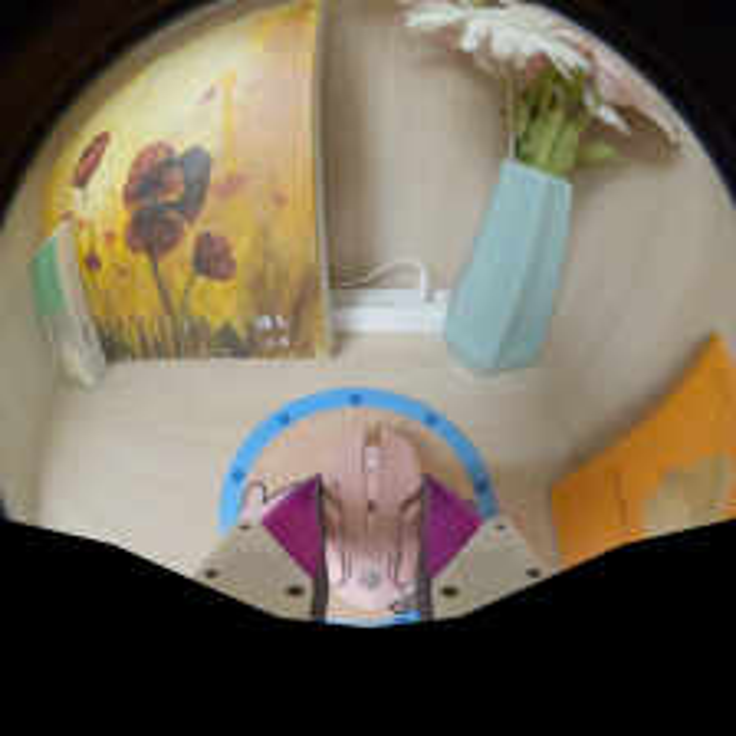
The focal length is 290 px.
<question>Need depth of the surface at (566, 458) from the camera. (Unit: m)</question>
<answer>Estimated at 0.211 meters.</answer>
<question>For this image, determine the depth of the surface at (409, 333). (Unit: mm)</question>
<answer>Looks like 312 millimeters.</answer>
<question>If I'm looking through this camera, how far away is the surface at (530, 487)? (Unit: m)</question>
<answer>That's 0.198 meters.</answer>
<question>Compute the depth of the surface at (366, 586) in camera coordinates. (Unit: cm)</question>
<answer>About 11.2 centimeters from the camera.</answer>
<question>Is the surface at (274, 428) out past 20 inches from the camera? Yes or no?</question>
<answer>no</answer>
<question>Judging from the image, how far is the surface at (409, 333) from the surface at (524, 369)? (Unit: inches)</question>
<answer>Close to 5.3 inches.</answer>
